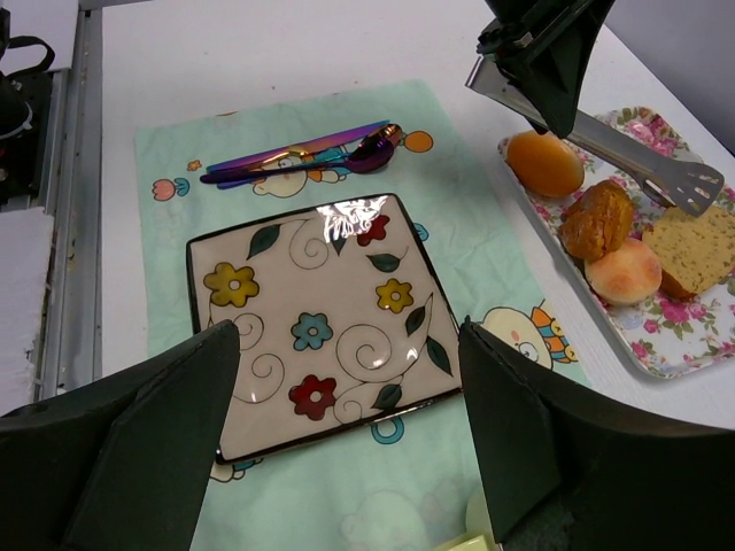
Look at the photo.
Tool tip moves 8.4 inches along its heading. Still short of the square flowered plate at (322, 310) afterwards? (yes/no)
No
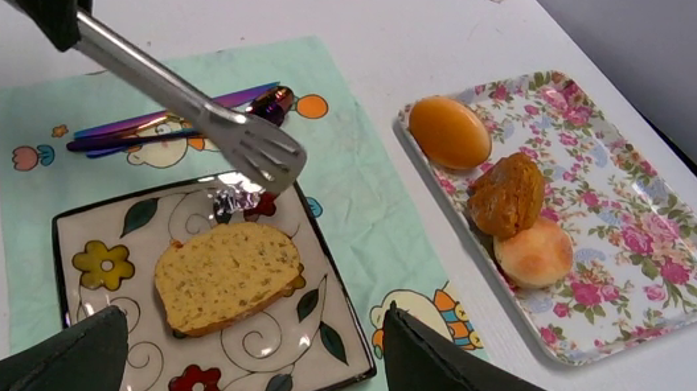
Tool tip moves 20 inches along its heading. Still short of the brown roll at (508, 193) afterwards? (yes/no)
No
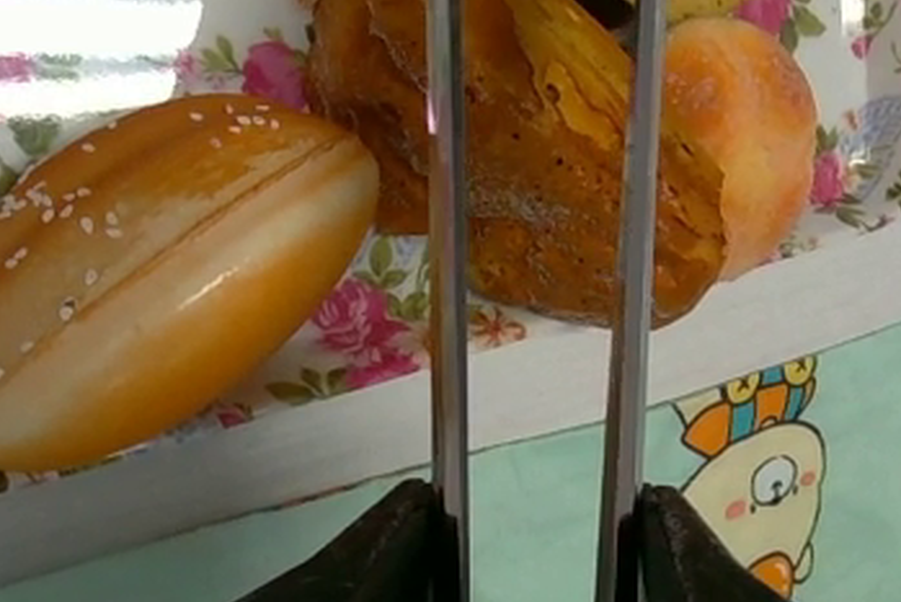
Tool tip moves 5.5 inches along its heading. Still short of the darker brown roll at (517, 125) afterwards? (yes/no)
No
